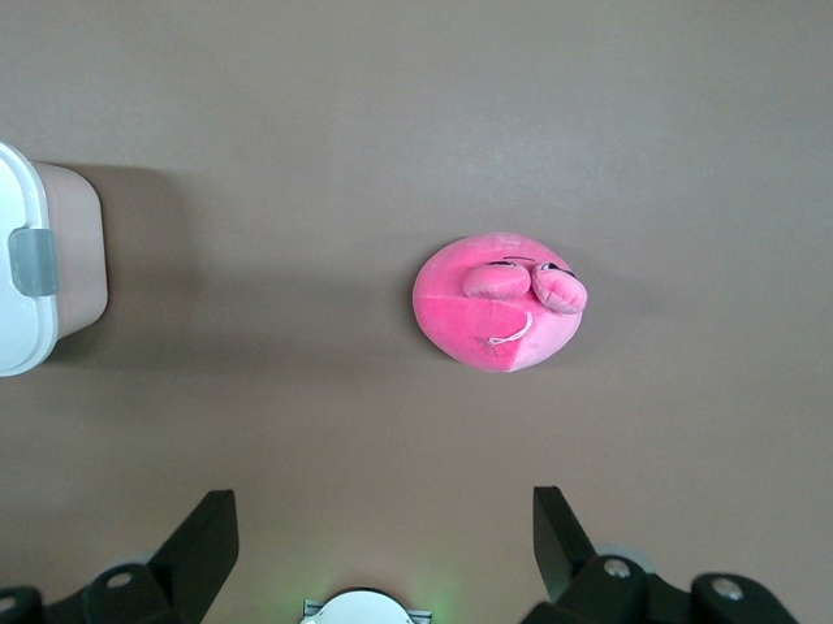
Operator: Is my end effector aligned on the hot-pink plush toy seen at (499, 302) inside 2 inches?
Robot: no
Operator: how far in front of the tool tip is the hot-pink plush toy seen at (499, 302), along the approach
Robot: 12.8 inches
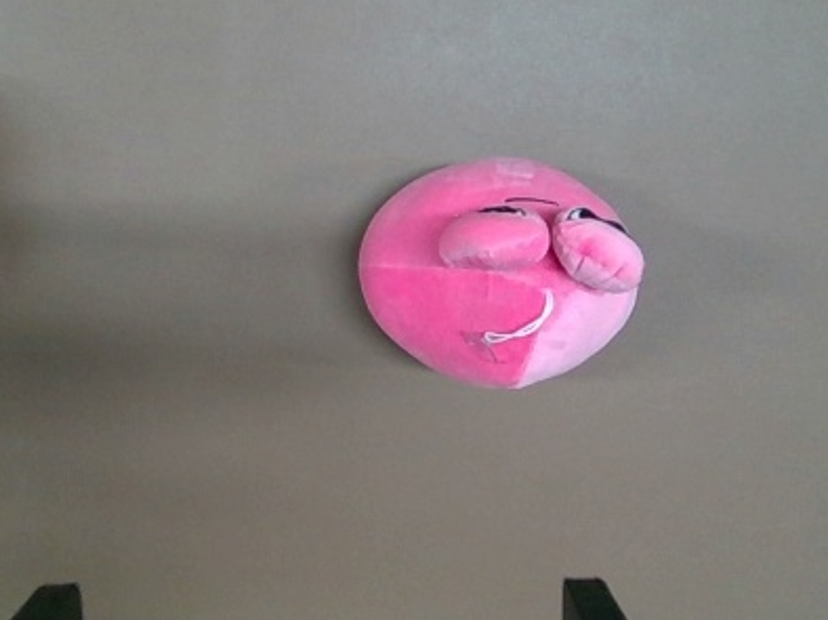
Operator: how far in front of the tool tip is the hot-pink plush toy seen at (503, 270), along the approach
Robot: 11.5 inches
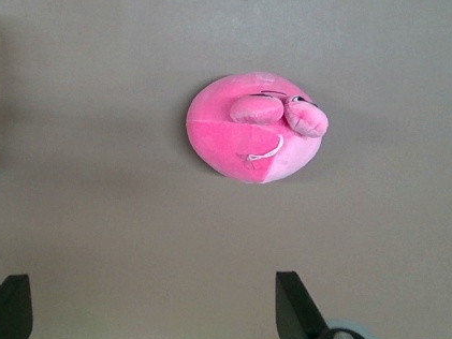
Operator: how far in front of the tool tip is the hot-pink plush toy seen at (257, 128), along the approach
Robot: 13.4 inches
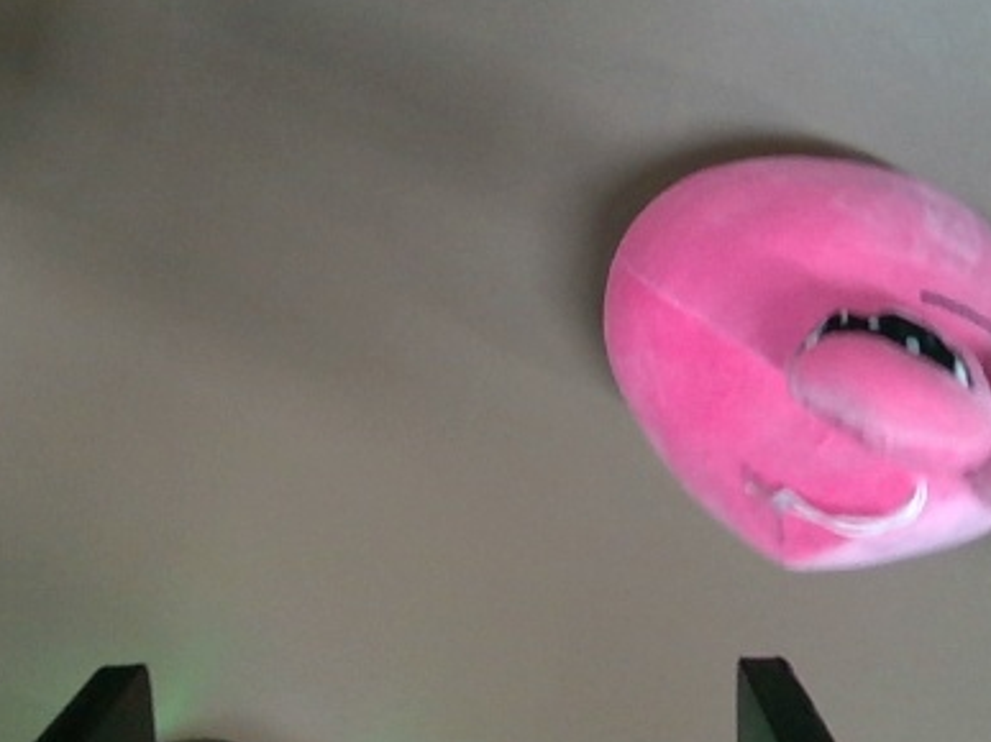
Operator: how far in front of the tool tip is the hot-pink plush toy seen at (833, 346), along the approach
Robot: 5.0 inches
